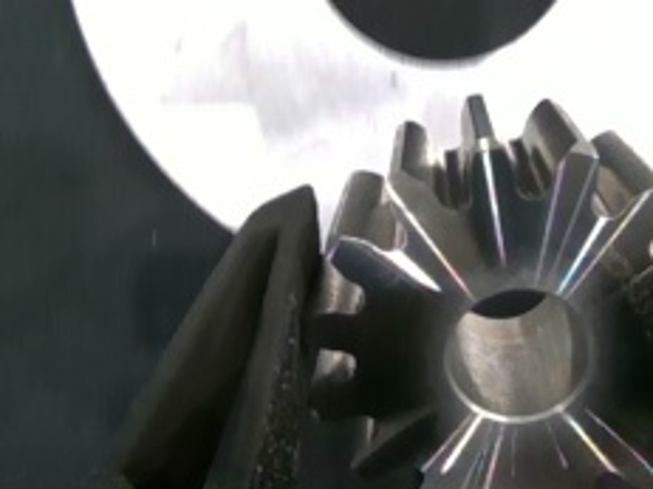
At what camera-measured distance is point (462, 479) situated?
106 millimetres

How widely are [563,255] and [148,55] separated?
10.4 cm

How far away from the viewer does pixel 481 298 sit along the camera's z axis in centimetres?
10.1

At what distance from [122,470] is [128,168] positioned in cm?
11.5

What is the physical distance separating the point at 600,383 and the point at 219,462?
46 millimetres

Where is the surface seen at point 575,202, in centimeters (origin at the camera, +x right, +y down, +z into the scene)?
(2.7, -0.5, 9.9)

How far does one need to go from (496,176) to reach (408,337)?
21mm

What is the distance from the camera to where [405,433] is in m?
0.106

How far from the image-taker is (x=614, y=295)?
3.94 inches

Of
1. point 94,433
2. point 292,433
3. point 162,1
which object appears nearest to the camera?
point 292,433

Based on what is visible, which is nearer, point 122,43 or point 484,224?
point 484,224

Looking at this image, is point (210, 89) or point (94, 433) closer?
point (210, 89)

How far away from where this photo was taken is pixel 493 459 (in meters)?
0.105

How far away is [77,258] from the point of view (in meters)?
0.194

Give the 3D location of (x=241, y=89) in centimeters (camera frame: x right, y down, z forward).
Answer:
(-1.5, -2.9, 17.5)

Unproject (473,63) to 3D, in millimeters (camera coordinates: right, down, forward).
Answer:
(28, -34, 171)

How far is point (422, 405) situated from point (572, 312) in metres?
0.020

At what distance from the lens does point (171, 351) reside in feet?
0.303

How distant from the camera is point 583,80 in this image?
0.171m

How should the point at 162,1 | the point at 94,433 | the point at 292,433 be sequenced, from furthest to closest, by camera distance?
the point at 94,433, the point at 162,1, the point at 292,433

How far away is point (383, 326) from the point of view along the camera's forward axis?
0.338ft

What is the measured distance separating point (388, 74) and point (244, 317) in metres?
0.087

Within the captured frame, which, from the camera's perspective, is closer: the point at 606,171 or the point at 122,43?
the point at 606,171
